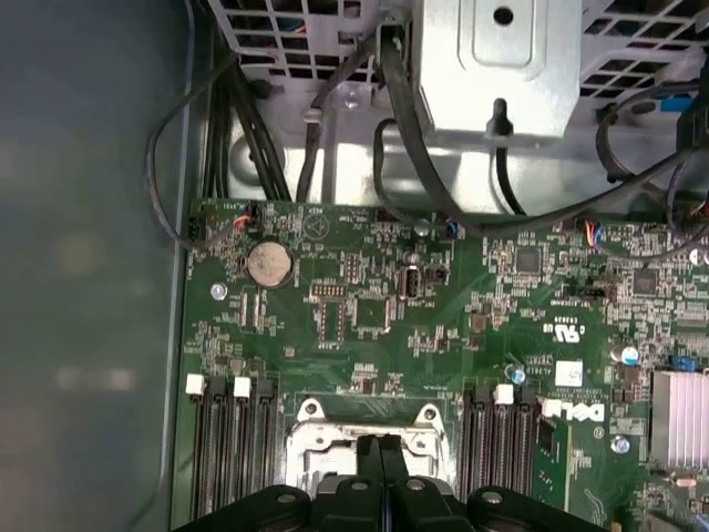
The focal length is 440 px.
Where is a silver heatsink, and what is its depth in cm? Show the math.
Pixel: (680, 394)
Edges: (679, 372), (679, 468)
Size in pixels = 468 - 372 = 96 px
Physical size ≈ 4.4 cm
Depth = focal length · physical size / size in pixels = 440 · 4.4 / 96 = 20.2 cm
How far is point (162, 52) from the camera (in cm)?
17.5
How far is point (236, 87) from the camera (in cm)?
21.5
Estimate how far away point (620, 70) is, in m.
0.193
